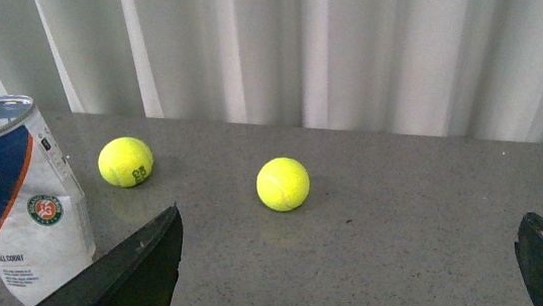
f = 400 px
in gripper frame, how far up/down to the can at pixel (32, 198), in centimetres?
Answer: down by 12.8
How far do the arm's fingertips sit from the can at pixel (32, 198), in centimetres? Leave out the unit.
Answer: 30.4
